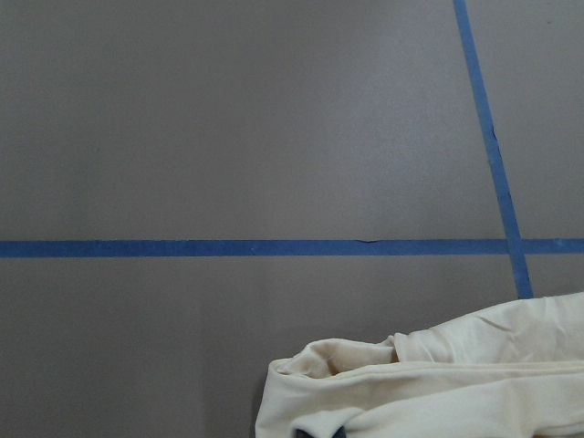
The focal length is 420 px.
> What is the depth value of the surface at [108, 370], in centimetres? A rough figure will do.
23 centimetres
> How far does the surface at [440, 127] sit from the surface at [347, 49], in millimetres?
89 millimetres
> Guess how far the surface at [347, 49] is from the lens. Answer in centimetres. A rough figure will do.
31 centimetres
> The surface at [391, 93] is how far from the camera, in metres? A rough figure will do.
0.30 metres
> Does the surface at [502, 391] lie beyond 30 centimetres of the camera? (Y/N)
N
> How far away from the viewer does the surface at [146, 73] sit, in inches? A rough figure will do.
11 inches
